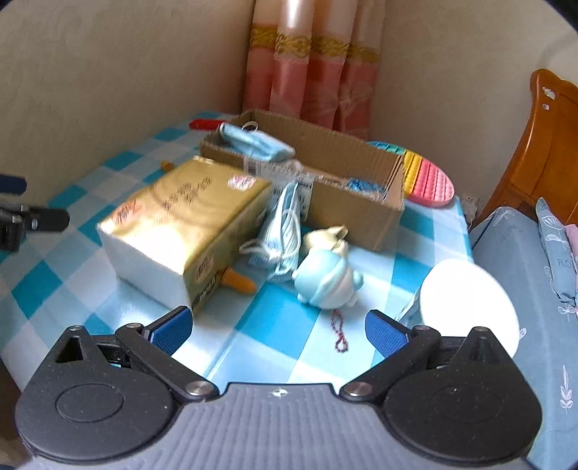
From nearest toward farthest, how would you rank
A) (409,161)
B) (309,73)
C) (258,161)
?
1. (258,161)
2. (409,161)
3. (309,73)

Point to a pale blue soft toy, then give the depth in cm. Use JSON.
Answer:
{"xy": [327, 280], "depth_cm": 19.3}

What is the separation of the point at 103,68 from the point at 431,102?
1058 millimetres

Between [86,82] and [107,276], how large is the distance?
0.901ft

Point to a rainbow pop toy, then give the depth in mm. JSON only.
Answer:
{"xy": [427, 178], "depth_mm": 418}

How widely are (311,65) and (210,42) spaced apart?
0.24 meters

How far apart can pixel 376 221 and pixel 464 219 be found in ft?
0.80

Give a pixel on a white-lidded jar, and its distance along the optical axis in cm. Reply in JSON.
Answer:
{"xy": [467, 303], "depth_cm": 15.4}

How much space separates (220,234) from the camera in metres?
0.19

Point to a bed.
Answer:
[523,253]

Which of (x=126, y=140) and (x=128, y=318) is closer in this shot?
(x=128, y=318)

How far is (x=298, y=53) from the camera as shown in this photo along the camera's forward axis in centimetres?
42.9

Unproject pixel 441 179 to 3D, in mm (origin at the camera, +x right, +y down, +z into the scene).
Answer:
(300, -129, 430)

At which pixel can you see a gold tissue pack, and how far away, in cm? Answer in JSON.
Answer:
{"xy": [184, 213], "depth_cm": 19.1}

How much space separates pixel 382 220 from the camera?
247 mm

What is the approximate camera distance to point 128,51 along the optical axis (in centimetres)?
27.3

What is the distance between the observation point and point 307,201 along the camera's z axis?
0.26m

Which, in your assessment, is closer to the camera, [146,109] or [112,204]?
[112,204]

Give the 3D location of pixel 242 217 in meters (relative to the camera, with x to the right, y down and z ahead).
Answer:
(-0.030, -0.023, 0.209)

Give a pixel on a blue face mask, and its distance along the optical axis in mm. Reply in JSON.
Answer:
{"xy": [252, 143], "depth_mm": 274}

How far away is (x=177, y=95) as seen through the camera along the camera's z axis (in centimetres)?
42.4

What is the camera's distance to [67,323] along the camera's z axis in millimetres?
167

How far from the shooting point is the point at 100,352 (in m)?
0.07
